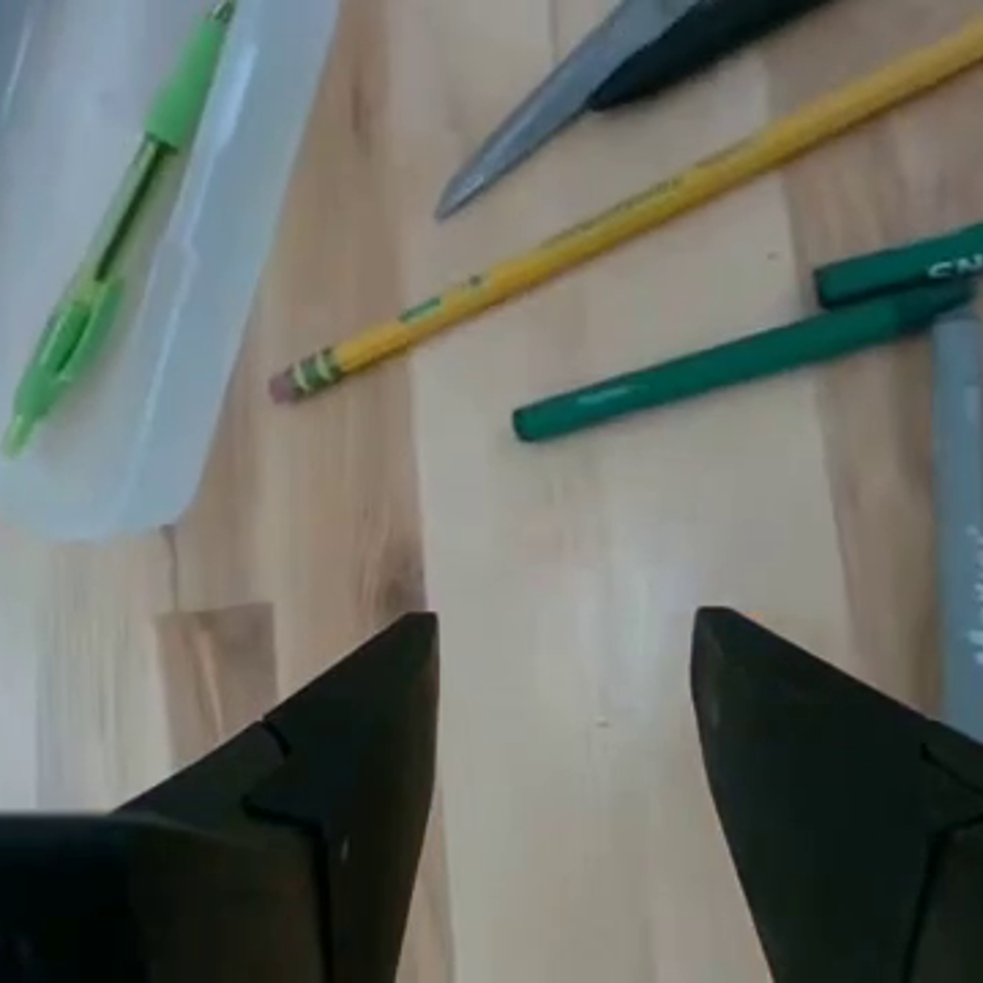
The move that takes the tool tip to the grey pen at column 959, row 331, in its own frame, is 0.07 metres to the right, 0.03 metres up and 0.06 metres forward.
The forward distance from the fingertips along the tool axis to the light green pen at column 80, row 326 is 0.15 metres.
The alignment correction needed for the yellow pencil at column 948, row 55 in the gripper frame is 0.07 metres to the right and 0.08 metres up.
